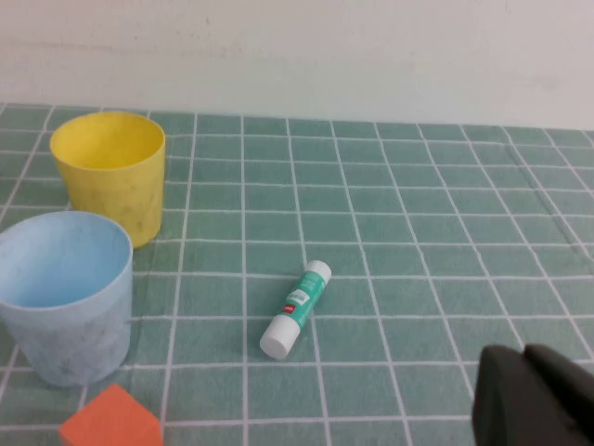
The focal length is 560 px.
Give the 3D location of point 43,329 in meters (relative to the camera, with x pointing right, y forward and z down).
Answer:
(-0.138, 0.316, 0.055)

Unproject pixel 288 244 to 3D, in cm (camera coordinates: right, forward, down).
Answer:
(-0.2, 48.3, 1.2)

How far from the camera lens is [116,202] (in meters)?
0.41

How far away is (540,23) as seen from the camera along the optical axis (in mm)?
604

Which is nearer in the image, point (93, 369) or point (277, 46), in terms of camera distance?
point (93, 369)

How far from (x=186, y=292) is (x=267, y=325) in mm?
69

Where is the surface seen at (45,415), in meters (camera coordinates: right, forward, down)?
(-0.150, 0.347, 0.113)

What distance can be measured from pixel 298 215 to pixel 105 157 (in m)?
0.17

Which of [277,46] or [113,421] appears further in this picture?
[277,46]

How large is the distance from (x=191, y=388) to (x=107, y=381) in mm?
55

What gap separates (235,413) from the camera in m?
0.36

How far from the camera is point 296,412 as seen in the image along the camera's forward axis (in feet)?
1.20

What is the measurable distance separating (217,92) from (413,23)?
8.75 inches

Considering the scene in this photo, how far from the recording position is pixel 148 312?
413mm

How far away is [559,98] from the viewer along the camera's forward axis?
2.188 ft

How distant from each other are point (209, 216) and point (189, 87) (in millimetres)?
194

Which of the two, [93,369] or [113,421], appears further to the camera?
[93,369]

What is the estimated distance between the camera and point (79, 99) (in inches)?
24.44

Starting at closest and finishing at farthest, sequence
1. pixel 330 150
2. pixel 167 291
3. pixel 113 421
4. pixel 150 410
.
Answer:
1. pixel 113 421
2. pixel 150 410
3. pixel 167 291
4. pixel 330 150

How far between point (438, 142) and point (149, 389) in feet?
1.39

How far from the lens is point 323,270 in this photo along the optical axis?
1.423ft

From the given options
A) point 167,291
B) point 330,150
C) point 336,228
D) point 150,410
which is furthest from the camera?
point 330,150

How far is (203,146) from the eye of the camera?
0.58 m
